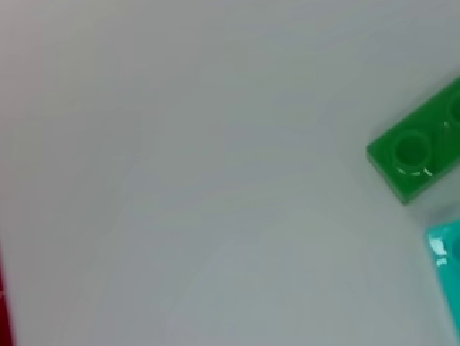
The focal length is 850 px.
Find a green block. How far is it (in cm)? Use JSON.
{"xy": [443, 131], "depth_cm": 20.1}
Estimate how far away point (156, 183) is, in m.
0.213
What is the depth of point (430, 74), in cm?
21.0
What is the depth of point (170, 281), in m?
0.210
